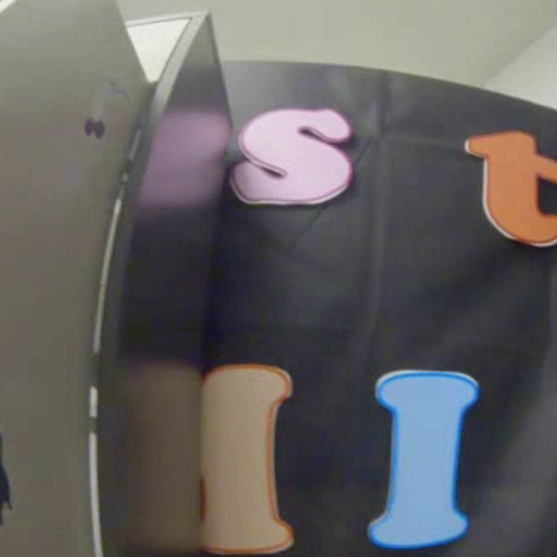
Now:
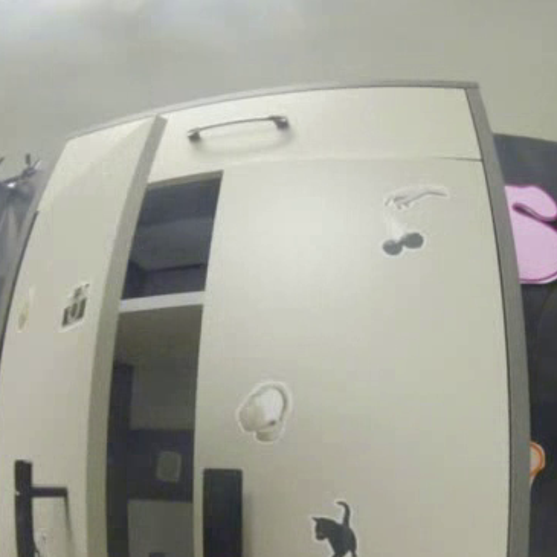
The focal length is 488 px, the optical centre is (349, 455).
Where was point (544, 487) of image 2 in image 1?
[289, 416]
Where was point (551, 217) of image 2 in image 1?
[340, 138]
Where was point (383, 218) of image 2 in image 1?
hidden
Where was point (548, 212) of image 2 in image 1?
[337, 134]
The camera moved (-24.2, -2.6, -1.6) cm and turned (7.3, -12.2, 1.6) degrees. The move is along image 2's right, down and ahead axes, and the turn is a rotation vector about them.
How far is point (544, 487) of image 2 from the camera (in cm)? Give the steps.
In image 1: (289, 416)
Lens distortion: too large to triangulate
Depth: about 72.8 cm
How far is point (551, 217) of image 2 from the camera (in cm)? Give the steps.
In image 1: (340, 138)
Lens distortion: too large to triangulate
Depth: about 72.1 cm
